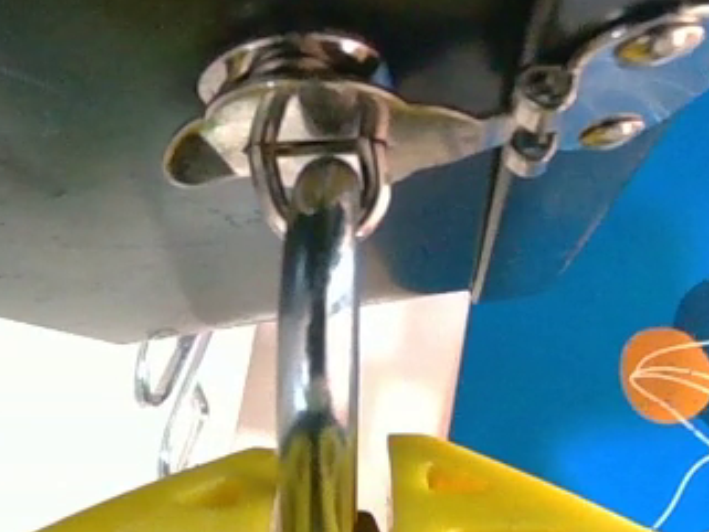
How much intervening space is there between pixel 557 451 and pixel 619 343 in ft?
0.270

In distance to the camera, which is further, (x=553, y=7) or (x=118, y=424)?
(x=118, y=424)

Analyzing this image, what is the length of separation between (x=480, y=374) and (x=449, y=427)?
0.041 m

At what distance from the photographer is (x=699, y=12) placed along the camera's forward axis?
2.62 inches

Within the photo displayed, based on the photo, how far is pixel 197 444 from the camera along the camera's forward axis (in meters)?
0.441

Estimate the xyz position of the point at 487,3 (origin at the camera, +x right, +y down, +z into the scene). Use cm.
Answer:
(1.0, -2.0, 6.6)

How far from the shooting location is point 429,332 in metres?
0.608

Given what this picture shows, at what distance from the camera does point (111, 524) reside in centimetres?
7.5

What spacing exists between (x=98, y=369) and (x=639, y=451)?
397 mm

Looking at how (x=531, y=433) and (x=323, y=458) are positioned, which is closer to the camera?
(x=323, y=458)

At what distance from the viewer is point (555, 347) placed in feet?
1.966

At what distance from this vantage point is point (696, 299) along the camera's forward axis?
0.594 meters

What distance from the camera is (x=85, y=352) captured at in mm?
297

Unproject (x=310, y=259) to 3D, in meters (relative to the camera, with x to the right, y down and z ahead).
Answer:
(-0.004, -0.001, 0.069)

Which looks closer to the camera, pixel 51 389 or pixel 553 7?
pixel 553 7

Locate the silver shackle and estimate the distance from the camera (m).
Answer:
[314, 299], 0.069 m

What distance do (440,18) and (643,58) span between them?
1.8cm

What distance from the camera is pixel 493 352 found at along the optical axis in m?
0.602
